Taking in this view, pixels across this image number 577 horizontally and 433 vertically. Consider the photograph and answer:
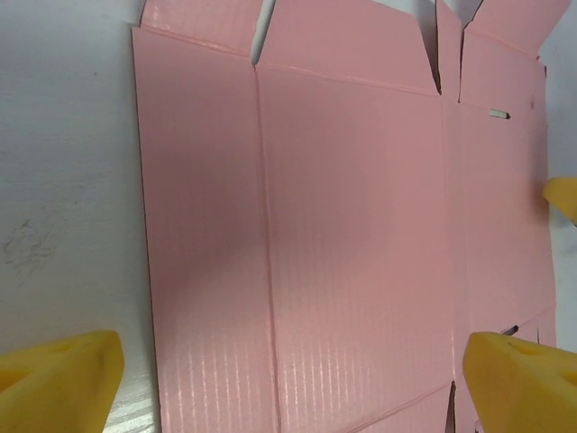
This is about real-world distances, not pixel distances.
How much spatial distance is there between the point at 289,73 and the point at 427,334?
14.2cm

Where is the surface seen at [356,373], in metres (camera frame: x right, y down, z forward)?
(0.030, 0.066, 0.148)

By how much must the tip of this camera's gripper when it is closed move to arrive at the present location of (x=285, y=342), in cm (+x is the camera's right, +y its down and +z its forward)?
(-0.2, 1.1, 3.4)

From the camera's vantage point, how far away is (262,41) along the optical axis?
123 mm

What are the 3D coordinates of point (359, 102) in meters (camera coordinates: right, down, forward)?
(0.032, -0.049, 0.151)

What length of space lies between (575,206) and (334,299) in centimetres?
17.2

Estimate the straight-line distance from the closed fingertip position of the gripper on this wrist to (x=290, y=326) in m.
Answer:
0.036

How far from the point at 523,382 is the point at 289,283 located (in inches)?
2.97

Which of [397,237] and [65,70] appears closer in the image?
[65,70]

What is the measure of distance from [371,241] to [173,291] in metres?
0.088

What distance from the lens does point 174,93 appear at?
0.342 ft

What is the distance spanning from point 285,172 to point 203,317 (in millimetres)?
57

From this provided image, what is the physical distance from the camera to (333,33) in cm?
14.2

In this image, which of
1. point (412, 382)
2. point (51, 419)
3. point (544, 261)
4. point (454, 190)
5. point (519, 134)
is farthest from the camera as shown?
point (544, 261)

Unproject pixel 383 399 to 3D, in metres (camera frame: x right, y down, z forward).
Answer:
(0.044, 0.083, 0.159)

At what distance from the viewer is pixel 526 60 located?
25.7cm

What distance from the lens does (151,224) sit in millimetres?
100

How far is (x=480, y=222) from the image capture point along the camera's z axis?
0.213 m

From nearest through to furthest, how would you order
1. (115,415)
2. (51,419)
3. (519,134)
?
(51,419) → (115,415) → (519,134)

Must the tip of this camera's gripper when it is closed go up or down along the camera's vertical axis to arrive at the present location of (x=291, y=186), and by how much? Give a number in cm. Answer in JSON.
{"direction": "up", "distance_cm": 4.6}

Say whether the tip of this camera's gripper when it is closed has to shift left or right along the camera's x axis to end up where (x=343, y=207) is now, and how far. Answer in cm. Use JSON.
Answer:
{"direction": "right", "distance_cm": 2.2}

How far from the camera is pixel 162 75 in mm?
102

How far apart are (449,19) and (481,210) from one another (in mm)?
112

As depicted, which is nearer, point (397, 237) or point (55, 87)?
point (55, 87)

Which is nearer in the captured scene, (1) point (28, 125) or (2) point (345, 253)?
(1) point (28, 125)

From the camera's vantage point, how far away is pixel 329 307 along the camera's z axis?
140 millimetres

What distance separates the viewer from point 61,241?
88mm
